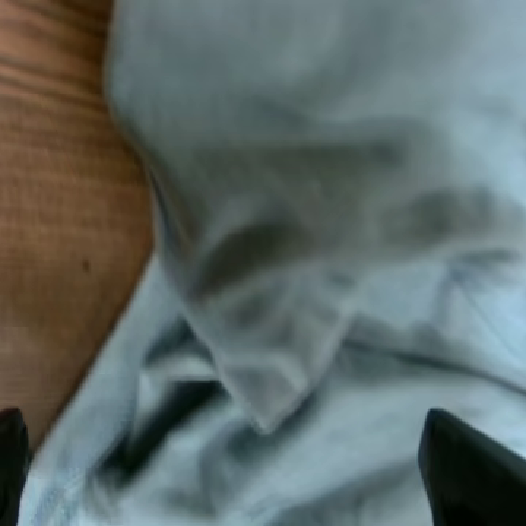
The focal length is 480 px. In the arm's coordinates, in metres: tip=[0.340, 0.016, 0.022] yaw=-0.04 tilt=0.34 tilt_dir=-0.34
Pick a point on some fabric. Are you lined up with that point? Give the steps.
Fabric: at (424, 192)
Going straight down, the gripper lands at: (184, 332)
Gap right in the picture: about 0.066 m
Gap up in the picture: about 0.031 m
Picture right, in the arm's axes = (cos(yaw), sin(yaw)) = (cos(-0.04), sin(-0.04)) = (0.999, -0.040)
Picture up, in the arm's axes = (-sin(yaw), cos(yaw)) = (0.040, 0.999)
Move = gap right * picture right + gap up * picture up = 0.066 * (0.999, -0.040) + 0.031 * (0.040, 0.999) = (0.067, 0.028) m
New position = tip + move = (0.340, 0.016) + (0.067, 0.028) = (0.407, 0.044) m
Length of the move = sqrt(0.067^2 + 0.028^2) = 0.073 m
Lined up (within 0.02 m)? 0.073 >= 0.02, so no
